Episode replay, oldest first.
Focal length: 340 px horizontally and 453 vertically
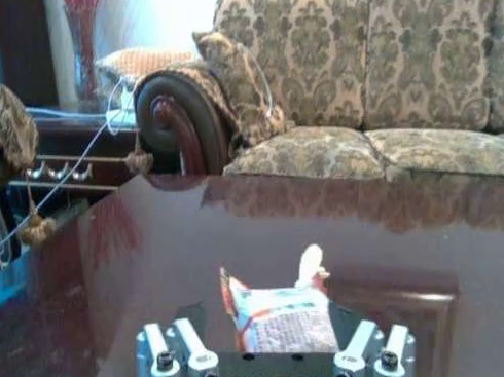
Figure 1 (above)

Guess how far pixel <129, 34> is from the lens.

2.02 m.

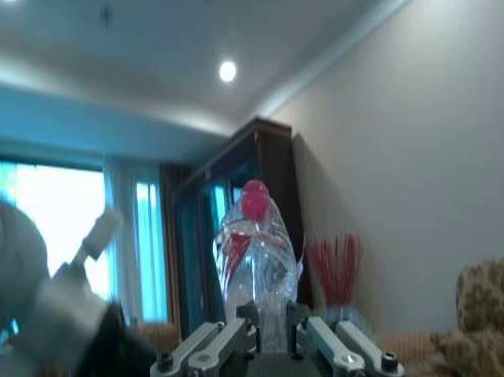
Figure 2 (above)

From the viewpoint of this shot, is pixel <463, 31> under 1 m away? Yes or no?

No.

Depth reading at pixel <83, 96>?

2.56 m.

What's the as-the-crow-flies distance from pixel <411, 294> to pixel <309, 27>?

1.65 m.

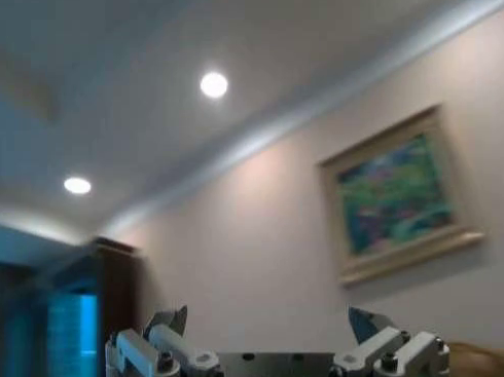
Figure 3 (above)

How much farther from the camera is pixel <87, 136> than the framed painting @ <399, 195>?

0.51 m.

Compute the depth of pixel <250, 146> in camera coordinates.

2.66 m.

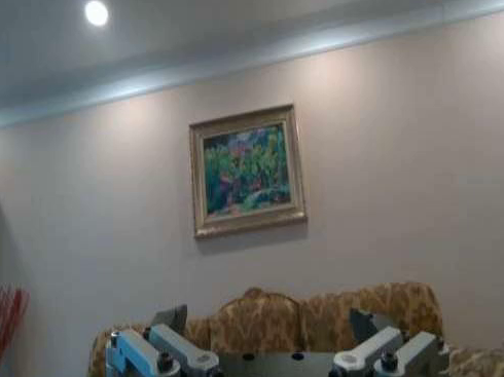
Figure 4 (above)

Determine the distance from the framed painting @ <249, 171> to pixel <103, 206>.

1.11 m.

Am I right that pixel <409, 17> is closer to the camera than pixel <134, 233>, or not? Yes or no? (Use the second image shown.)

Yes.

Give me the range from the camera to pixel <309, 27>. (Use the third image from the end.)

2.66 m.

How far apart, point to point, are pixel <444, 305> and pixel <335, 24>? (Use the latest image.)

1.66 m.

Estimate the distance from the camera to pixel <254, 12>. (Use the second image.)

2.46 m.

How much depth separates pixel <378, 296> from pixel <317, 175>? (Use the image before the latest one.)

0.37 m.

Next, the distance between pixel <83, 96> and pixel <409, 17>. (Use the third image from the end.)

2.37 m.

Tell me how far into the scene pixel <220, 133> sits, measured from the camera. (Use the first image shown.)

1.14 m.

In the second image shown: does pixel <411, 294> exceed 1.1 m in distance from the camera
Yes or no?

Yes.

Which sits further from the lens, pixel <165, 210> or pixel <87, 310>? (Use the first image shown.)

Pixel <165, 210>.

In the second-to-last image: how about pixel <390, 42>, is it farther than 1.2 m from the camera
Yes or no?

Yes.

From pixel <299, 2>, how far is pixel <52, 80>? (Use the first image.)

1.61 m.

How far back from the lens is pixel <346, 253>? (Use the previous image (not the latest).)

2.08 m.

